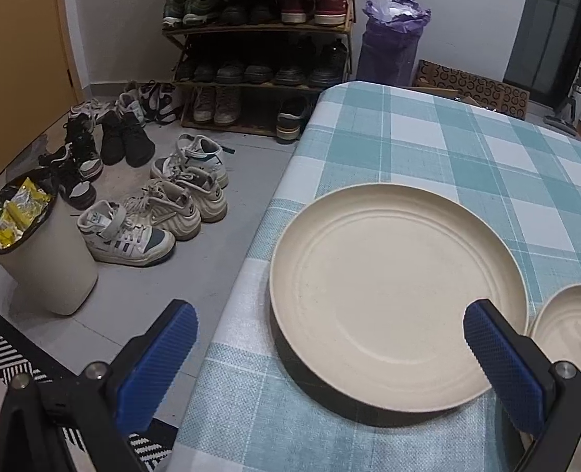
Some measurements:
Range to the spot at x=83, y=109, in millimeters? 1247 millimeters
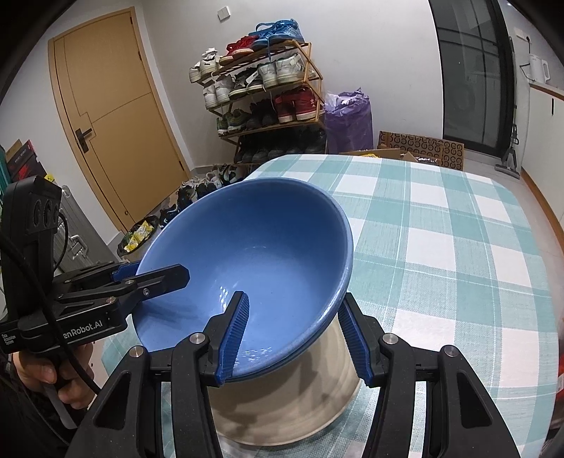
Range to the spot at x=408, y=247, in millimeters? 280 millimeters
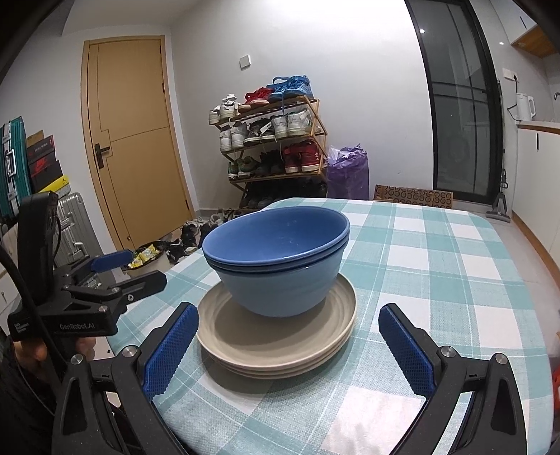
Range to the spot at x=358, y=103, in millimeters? 1093 millimeters
